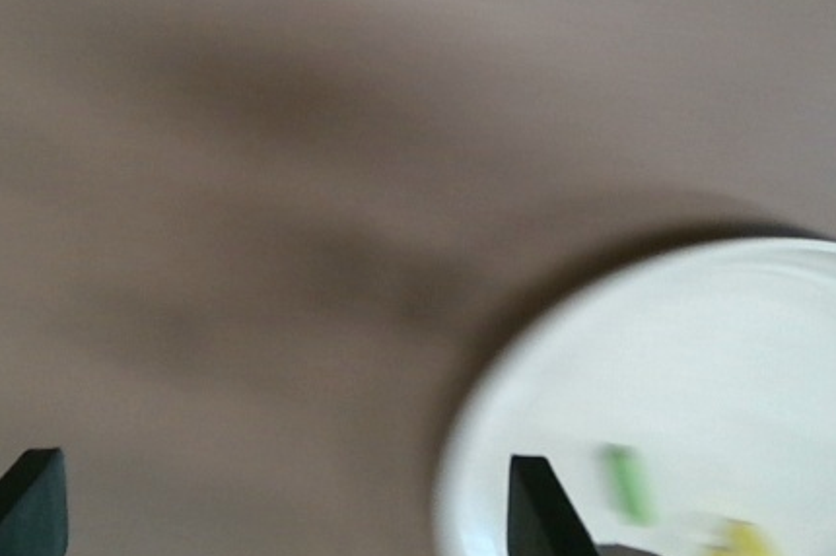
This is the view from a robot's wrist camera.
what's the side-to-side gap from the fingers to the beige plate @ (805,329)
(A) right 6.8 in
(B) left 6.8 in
A
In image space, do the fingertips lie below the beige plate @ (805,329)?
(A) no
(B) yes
B
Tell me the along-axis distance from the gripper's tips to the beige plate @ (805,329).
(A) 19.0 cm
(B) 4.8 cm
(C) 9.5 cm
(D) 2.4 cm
C
